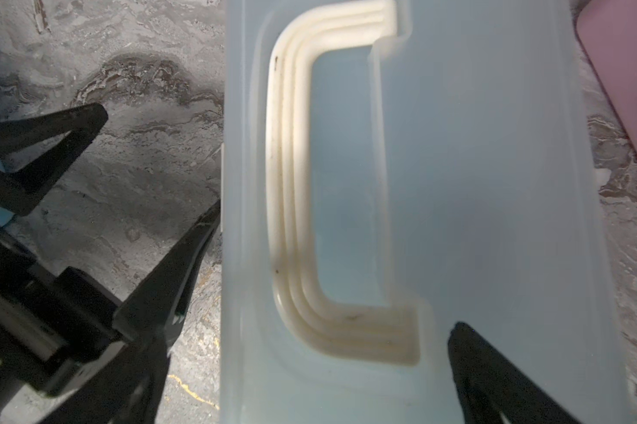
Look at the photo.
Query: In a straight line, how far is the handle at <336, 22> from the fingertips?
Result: 11.8 centimeters
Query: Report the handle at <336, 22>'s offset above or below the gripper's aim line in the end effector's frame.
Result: 8.8 centimeters up
